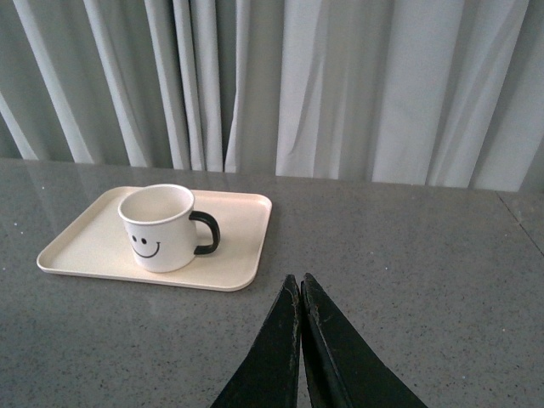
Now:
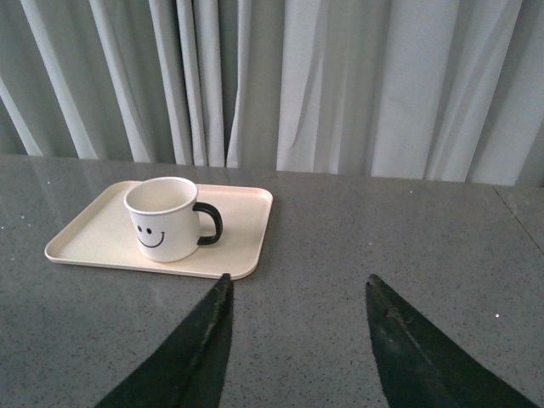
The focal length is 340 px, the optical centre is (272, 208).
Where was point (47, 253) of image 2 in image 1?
[39, 263]
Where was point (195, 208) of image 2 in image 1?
[191, 217]
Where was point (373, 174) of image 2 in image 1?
[374, 180]
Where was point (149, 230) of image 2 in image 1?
[144, 240]
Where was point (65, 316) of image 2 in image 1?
[56, 330]
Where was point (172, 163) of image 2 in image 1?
[170, 168]
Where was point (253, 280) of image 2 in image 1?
[252, 292]
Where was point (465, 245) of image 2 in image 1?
[469, 254]
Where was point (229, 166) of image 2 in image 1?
[228, 170]
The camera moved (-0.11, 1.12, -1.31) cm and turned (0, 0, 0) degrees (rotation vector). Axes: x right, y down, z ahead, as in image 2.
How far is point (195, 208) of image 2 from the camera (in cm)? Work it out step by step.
Same point in image 1: (191, 217)
Lens distortion: small
Corrected for the turn = (191, 217) rotated by (0, 0, 0) degrees = (191, 217)
Disparity in y = 217 - 208 = 9 px, too small to triangulate
Depth by eye ~ 44.2 cm
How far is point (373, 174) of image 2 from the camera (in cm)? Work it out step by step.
Same point in image 1: (374, 180)
Lens distortion: small
Corrected for the turn = (374, 180) rotated by (0, 0, 0) degrees = (374, 180)
Disparity in y = 180 - 174 = 6 px, too small to triangulate
Depth by eye ~ 68.1 cm
